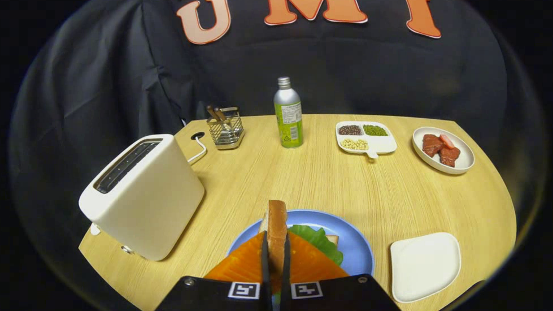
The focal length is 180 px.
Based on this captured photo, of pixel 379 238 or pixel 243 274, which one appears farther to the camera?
pixel 379 238

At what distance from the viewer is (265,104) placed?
785 millimetres

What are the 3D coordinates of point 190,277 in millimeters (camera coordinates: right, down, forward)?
(-40, 65, 61)

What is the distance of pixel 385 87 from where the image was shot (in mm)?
561

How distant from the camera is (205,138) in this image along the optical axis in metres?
0.615

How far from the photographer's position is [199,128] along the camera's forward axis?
0.706 metres

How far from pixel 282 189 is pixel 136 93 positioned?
908 mm

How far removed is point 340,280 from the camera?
63 millimetres

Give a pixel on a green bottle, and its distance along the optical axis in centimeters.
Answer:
[288,113], 42.8 centimeters

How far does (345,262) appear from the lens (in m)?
0.207

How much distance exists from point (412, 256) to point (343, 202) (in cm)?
17.7

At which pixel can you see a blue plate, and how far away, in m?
[357, 243], 0.222 m

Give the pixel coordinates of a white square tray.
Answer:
(423, 264)

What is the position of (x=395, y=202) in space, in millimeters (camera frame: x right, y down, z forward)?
(224, 101, 286)

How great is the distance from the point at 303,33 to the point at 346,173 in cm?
56.4

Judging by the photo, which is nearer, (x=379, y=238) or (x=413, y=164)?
(x=379, y=238)

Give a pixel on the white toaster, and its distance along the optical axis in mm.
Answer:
(144, 196), 210 mm

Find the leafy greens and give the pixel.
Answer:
(317,239)

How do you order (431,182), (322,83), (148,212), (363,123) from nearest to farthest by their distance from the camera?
(148,212)
(431,182)
(363,123)
(322,83)

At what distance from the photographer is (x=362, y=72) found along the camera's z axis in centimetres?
55.6

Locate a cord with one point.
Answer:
[204, 150]

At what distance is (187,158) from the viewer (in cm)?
51.4
